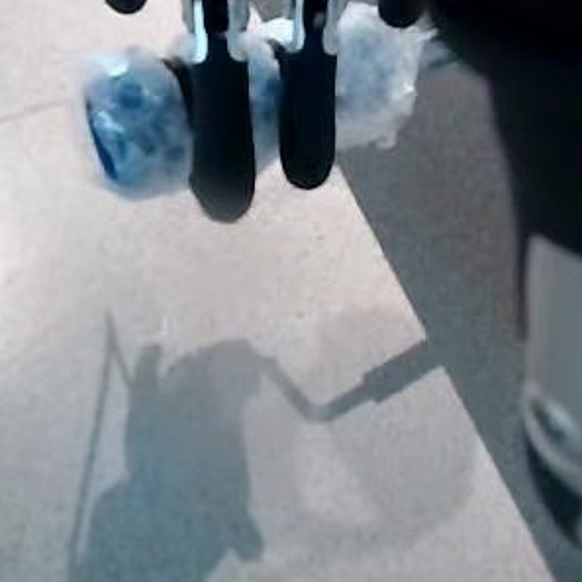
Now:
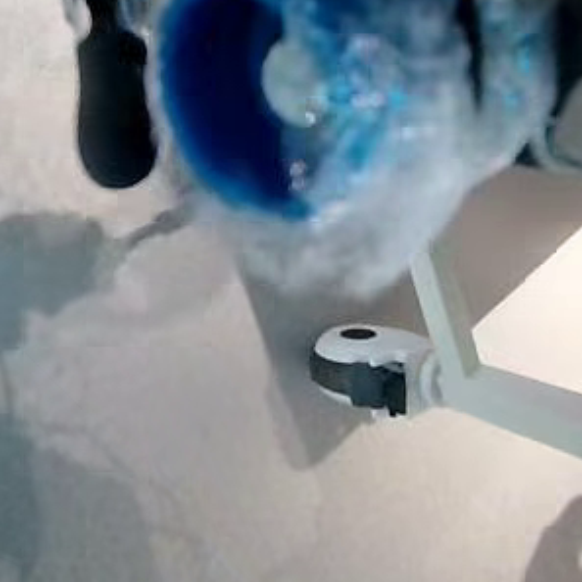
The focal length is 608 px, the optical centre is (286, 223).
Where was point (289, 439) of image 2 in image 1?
out of view
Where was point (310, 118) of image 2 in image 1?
moved
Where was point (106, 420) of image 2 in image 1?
out of view
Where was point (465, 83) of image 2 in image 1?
moved
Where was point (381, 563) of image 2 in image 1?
out of view
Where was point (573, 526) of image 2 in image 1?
out of view
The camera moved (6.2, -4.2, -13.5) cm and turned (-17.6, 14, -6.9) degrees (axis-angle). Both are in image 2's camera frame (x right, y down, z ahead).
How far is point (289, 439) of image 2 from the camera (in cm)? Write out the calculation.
Same point in image 1: out of view, so can't triangulate
Depth by eye ≈ 72.8 cm
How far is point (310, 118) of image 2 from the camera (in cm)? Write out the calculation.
Same point in image 1: it moved, so can't triangulate
Depth by eye ≈ 7.4 cm
